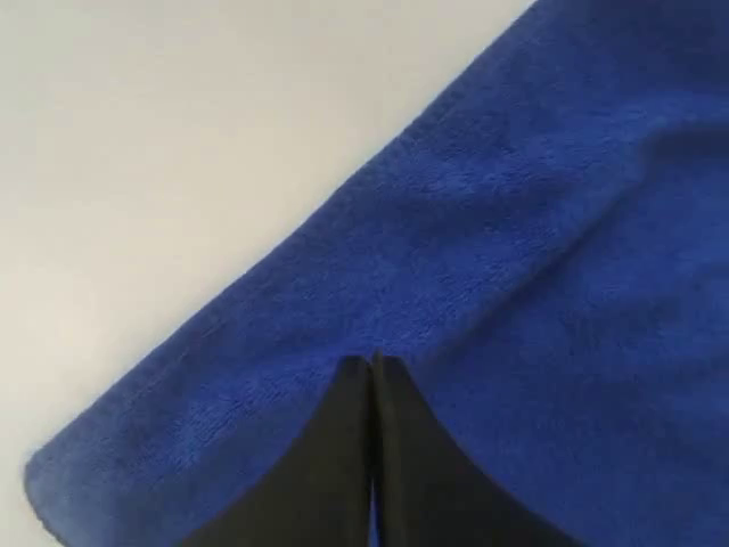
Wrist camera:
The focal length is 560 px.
- Where along the depth axis is the spot at [398, 182], counting from the camera in cm?
- Approximately 17.8 centimetres
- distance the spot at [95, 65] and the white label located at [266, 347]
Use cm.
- Not in frame
- distance the spot at [395, 38] and the spot at [206, 270]
Use cm.
- Approximately 9.6 centimetres
- Estimate the camera's range to the towel located at [547, 228]. Use cm.
- Approximately 18.4 centimetres
